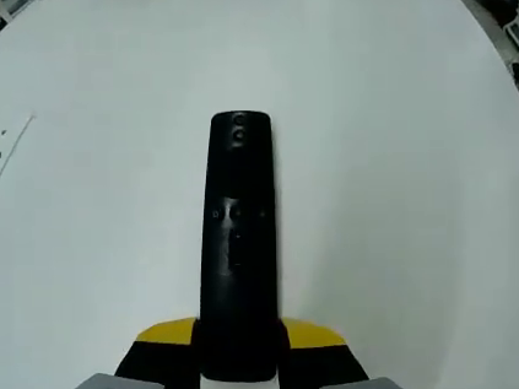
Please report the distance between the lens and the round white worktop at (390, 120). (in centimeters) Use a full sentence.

Seen from the camera, the round white worktop at (390, 120) lies at a depth of 17.1 centimeters.

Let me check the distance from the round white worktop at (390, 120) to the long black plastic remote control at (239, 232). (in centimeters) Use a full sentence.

Going straight from the round white worktop at (390, 120) to the long black plastic remote control at (239, 232) covers 14.5 centimeters.

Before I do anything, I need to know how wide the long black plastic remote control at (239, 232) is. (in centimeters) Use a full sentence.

The width of the long black plastic remote control at (239, 232) is 3.5 centimeters.

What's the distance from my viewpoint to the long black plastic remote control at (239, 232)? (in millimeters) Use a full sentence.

The depth of the long black plastic remote control at (239, 232) is 120 millimeters.

